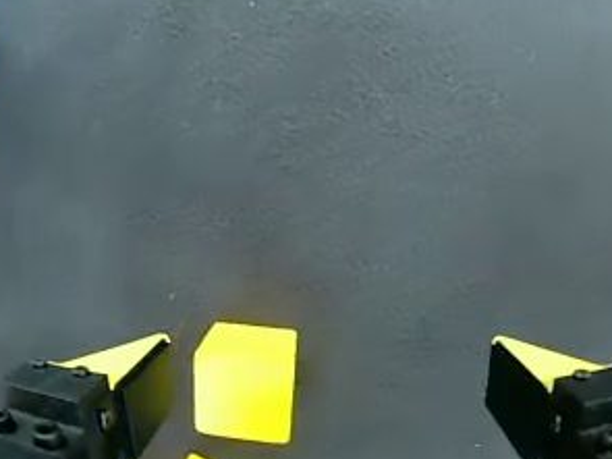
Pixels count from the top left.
Euclidean the spot at (249, 237)–the spot at (532, 154) (centimetres) = 10.9
viewer distance to the spot at (249, 237) (centimetres) = 15.0
Euclidean distance the spot at (249, 50) to the spot at (258, 183) (centimetres) = 4.7
the spot at (388, 117) depth (from camera) (centimetres) = 14.6
